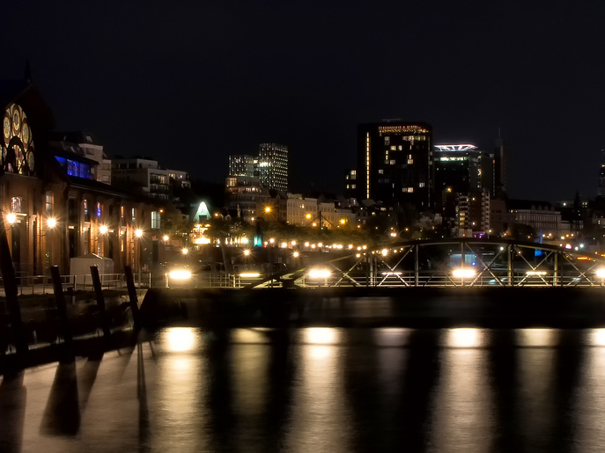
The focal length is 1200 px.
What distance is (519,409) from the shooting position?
3001 centimetres

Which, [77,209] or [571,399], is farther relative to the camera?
[77,209]

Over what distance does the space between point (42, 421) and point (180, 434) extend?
3.93 m

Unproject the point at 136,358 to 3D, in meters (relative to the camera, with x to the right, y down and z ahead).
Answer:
(-6.47, 5.16, 47.18)

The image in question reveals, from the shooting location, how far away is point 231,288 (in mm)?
71530

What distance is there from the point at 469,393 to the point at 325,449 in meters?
11.3

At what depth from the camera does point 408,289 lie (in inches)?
2965

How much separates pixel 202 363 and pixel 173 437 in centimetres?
1929

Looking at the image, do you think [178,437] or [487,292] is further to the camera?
[487,292]

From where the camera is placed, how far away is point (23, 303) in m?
49.4

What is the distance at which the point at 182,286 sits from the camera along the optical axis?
75111 millimetres

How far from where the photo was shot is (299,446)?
24385 millimetres

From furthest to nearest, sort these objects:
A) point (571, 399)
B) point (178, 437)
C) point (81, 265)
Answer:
1. point (81, 265)
2. point (571, 399)
3. point (178, 437)

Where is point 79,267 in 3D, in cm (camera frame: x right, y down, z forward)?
(-1315, 246, 7181)

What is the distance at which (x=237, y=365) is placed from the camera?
4425cm

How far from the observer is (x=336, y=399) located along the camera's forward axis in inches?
1302

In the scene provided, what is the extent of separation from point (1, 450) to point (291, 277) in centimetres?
5325

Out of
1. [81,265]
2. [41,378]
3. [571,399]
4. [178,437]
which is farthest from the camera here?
[81,265]

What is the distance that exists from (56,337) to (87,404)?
19.7m

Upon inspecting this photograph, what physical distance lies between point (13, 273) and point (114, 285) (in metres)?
31.1

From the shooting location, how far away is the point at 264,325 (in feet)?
234

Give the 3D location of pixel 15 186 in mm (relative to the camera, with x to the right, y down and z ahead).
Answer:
(-16296, -2290, 69247)

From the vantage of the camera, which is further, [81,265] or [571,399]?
[81,265]
